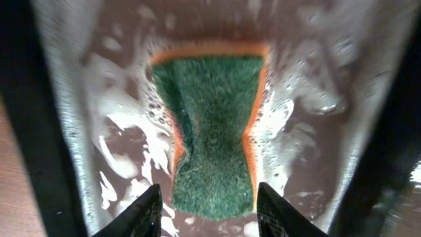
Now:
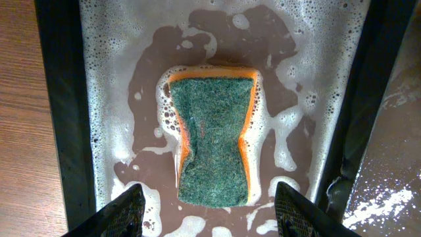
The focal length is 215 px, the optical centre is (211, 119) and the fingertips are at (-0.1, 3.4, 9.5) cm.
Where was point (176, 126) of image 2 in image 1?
[166, 118]
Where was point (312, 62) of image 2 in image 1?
[355, 28]
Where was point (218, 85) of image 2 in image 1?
[214, 66]
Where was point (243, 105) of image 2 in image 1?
[250, 93]
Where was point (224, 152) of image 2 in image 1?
[224, 153]
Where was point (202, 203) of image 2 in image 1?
[199, 213]
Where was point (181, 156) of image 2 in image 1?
[174, 155]
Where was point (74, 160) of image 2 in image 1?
[44, 164]
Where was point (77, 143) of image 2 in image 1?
[49, 136]
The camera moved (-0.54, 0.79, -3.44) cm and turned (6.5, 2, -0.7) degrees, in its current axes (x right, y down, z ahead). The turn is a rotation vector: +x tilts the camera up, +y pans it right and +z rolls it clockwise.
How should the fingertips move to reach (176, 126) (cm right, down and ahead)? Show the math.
In image 1: (166, 118)
Lens distortion: small
Corrected for the turn = (166, 118) rotated by (-6.5, -2, 0.7) degrees = (158, 142)
Parallax in x = 158 - 176 = -18 px
Pixels from centre = 158 - 211 = -53 px
Depth = (focal length * move right - pixels from centre * move ahead) / parallax = (215 * (-0.54) - (-53) * (-3.44)) / (-18) = (-116.1 - 182.32) / (-18) = -298.42 / (-18) = 16.6 cm
Right of the camera = (x - centre x) * depth / focal length = (176 - 211) * 16.6 / 215 = -2.7 cm
Down from the camera = (y - centre y) * depth / focal length = (126 - 119) * 16.6 / 215 = 0.5 cm
From the fingertips = (right, down, depth) - fingertips = (-2.7, 0.5, 16.6) - (-0.1, 3.4, 9.5) = (-2.6, -2.9, 7.1) cm
If I closed now, would that point be between the fingertips? no
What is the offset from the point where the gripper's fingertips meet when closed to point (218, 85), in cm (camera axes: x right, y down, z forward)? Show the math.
In image 1: (214, 66)
Lens distortion: small
Corrected for the turn = (214, 66) rotated by (-6.5, -2, 0.7) degrees = (207, 91)
Parallax in x = 207 - 218 = -11 px
Pixels from centre = 207 - 211 = -4 px
Depth = (focal length * move right - pixels from centre * move ahead) / parallax = (215 * (-0.54) - (-4) * (-3.44)) / (-11) = (-116.1 - 13.76) / (-11) = -129.86 / (-11) = 11.8 cm
Right of the camera = (x - centre x) * depth / focal length = (218 - 211) * 11.8 / 215 = 0.4 cm
Down from the camera = (y - centre y) * depth / focal length = (85 - 119) * 11.8 / 215 = -1.9 cm
From the fingertips = (right, down, depth) - fingertips = (0.4, -1.9, 11.8) - (-0.1, 3.4, 9.5) = (0.5, -5.3, 2.3) cm
If I closed now, would that point be between the fingertips? no
